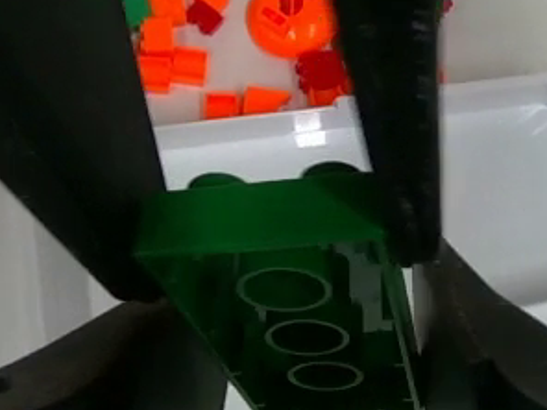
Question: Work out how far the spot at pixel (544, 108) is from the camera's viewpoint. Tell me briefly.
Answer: I'd estimate 0.370 m.

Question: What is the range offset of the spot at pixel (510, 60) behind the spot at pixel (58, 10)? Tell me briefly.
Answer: Roughly 0.297 m farther from the camera.

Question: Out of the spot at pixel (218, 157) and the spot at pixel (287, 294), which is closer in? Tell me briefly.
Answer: The spot at pixel (287, 294) is closer.

